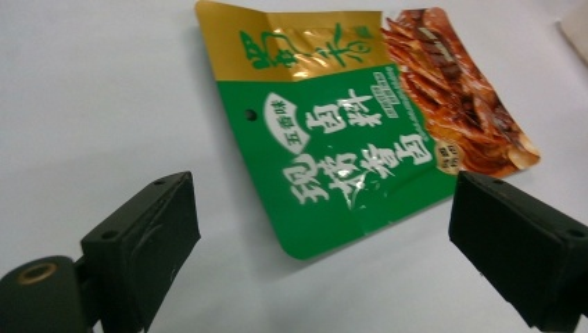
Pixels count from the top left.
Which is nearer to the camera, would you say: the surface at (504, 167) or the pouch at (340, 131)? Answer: pouch at (340, 131)
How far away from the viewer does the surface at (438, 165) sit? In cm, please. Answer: 19.1
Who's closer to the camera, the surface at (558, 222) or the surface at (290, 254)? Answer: surface at (558, 222)
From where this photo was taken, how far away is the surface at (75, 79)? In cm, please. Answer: 15.1
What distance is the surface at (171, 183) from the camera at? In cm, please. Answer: 8.3
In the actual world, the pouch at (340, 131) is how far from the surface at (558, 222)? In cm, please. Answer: 12.2
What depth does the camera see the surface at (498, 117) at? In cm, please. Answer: 22.7
